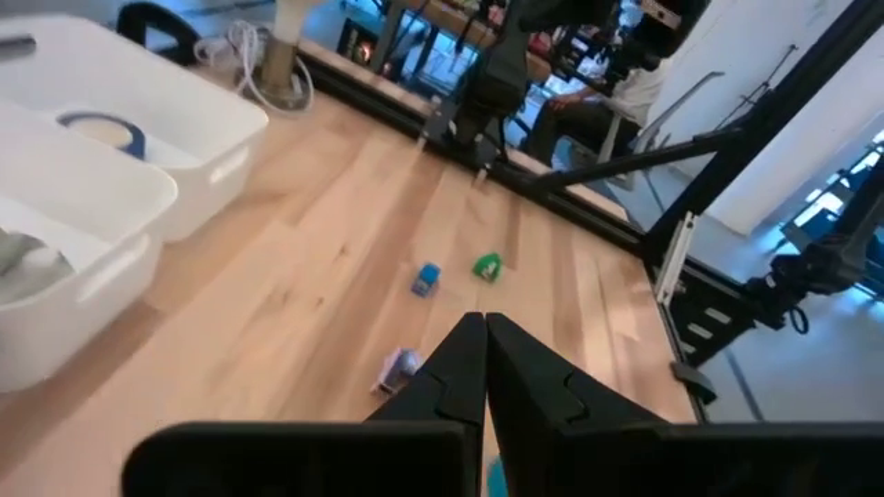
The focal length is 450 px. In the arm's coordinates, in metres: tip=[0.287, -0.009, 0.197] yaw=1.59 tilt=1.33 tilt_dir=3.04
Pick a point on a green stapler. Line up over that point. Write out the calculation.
Green stapler: pixel (486, 267)
Where the gripper would land: below the picture
Gap right in the picture ~ 0.132 m
Gap up in the picture ~ 0.326 m
Picture right, in the arm's axes = (cos(yaw), sin(yaw)) = (cos(1.59), sin(1.59)) = (-0.019, 1.000)
Picture up, in the arm's axes = (-sin(yaw), cos(yaw)) = (-1.000, -0.019)
Move = gap right * picture right + gap up * picture up = 0.132 * (-0.019, 1.000) + 0.326 * (-1.000, -0.019) = (-0.329, 0.126) m
Target = tip + move = (0.287, -0.009) + (-0.329, 0.126) = (-0.042, 0.117) m
Distance to move = sqrt((-0.329)**2 + 0.126**2) = 0.352 m
Lined up to begin with (within 0.02 m)? 0.352 >= 0.02, so no
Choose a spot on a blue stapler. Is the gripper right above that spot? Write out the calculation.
Blue stapler: pixel (427, 280)
Where the gripper would land: below the picture
Gap right in the picture ~ 0.059 m
Gap up in the picture ~ 0.258 m
Picture right, in the arm's axes = (cos(yaw), sin(yaw)) = (cos(1.59), sin(1.59)) = (-0.019, 1.000)
Picture up, in the arm's axes = (-sin(yaw), cos(yaw)) = (-1.000, -0.019)
Move = gap right * picture right + gap up * picture up = 0.059 * (-0.019, 1.000) + 0.258 * (-1.000, -0.019) = (-0.259, 0.054) m
Target = tip + move = (0.287, -0.009) + (-0.259, 0.054) = (0.028, 0.045) m
Distance to move = sqrt((-0.259)**2 + 0.054**2) = 0.265 m
Lined up (within 0.02 m)? 0.265 >= 0.02, so no
